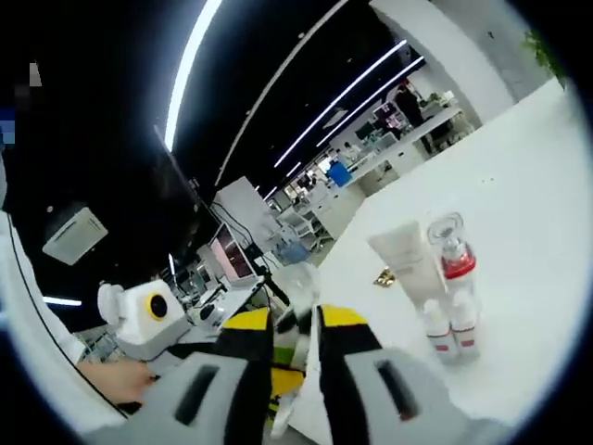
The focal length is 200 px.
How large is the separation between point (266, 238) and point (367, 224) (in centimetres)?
368.8

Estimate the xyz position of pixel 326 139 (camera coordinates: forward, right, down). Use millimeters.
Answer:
(5229, 914, -2358)

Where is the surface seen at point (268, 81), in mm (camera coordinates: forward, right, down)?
(2361, -401, -2109)

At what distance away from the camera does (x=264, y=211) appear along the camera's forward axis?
4556 mm

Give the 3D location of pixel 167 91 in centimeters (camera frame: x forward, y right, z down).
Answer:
(135.4, -132.6, -135.1)

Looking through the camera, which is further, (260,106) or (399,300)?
(260,106)

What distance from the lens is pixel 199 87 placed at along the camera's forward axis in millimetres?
1730

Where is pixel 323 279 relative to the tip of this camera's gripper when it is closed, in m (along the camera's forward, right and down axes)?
(0.515, 0.088, 0.144)

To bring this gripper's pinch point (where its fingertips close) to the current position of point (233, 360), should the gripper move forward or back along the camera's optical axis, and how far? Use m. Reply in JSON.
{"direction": "back", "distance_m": 0.069}

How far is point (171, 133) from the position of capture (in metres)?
1.67

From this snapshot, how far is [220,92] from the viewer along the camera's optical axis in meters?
2.04

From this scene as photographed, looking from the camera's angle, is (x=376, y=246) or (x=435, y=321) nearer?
(x=435, y=321)

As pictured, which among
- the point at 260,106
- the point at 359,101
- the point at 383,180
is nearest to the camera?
the point at 260,106

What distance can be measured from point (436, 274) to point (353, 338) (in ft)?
0.46

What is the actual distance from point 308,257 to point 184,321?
356.3 centimetres

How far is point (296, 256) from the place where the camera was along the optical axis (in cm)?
373.2

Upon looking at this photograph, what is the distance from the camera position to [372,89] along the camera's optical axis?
13.864ft

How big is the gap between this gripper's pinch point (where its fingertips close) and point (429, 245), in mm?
119

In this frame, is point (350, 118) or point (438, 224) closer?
point (438, 224)

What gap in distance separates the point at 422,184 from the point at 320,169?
4.71m

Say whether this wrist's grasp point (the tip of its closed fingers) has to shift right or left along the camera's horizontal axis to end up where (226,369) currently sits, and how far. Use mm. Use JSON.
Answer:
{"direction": "left", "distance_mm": 36}

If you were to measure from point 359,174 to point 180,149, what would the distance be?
280.3 centimetres

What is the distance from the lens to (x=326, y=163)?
204.64 inches

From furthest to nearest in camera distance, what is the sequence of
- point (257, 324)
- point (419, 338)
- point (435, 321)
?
point (419, 338) → point (435, 321) → point (257, 324)

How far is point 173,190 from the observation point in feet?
1.85

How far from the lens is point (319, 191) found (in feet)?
10.90

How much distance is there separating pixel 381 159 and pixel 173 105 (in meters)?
2.54
